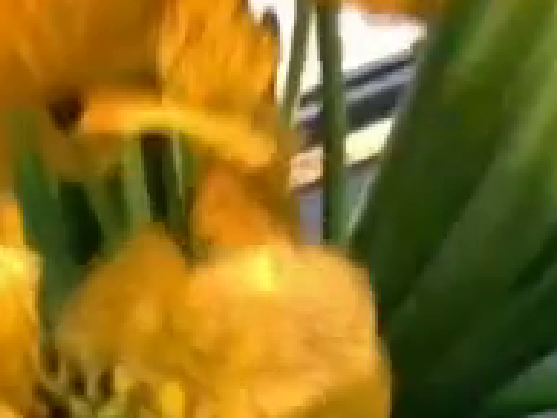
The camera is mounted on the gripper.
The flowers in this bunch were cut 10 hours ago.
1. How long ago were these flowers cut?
10 hours ago
2. Let me know the depth of the yellow blossoms at pixel 134,373. (Unit: cm) Answer in JSON.
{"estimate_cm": 8.5}
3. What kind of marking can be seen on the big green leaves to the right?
Lighter and darker lengthwise streaks
4. Estimate the camera's range to pixel 232,338. (Unit: cm) Answer in JSON.
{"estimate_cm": 8.5}
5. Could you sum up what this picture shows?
It is a blurry close-up of orange-yellow flowers with green stems and broad green leaves.
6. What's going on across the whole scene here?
Orange-yellow petals fill the left and lower middle of the view, with green stems among them. Long, broad green leaves cover the right side. Behind the stems near the top, there is a bright white area and some slanted dark and pale bands.
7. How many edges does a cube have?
Twelve
